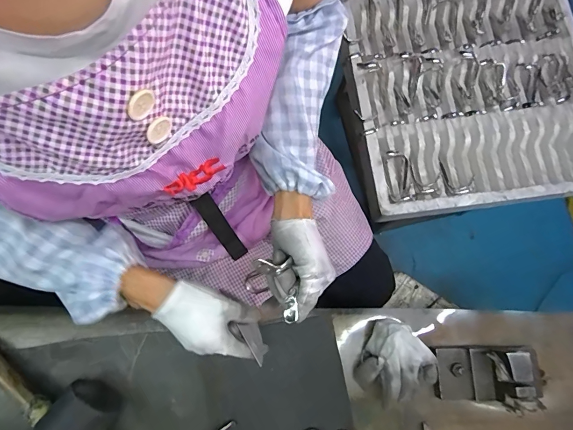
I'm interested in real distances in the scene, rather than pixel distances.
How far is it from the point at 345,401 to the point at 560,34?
1.004m

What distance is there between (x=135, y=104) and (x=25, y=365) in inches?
17.78

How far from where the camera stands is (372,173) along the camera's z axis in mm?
786

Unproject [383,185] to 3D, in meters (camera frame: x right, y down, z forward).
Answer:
(0.212, -0.064, 0.777)

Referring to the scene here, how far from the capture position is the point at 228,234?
482 millimetres

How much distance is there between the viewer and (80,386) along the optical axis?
0.420m

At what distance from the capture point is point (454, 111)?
84.7 centimetres

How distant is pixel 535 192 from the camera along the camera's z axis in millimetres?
788

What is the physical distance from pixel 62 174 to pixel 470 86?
0.914m

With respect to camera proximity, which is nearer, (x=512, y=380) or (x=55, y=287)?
(x=55, y=287)

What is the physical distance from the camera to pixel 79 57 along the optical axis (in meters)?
0.201

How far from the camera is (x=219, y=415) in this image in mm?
453

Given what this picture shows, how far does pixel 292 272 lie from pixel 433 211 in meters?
0.510

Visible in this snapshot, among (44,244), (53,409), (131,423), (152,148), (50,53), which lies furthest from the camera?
(131,423)

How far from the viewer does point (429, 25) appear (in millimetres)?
891

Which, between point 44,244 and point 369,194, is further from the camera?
point 369,194

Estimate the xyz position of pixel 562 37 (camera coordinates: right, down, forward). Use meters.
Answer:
(0.681, -0.438, 0.878)

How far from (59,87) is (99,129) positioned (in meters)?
0.028

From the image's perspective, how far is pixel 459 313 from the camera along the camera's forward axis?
0.493 meters

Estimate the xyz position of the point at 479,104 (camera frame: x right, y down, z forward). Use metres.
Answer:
(0.466, -0.267, 0.862)

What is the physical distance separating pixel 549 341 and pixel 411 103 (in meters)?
0.583

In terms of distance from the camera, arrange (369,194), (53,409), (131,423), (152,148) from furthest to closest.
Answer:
1. (369,194)
2. (131,423)
3. (53,409)
4. (152,148)
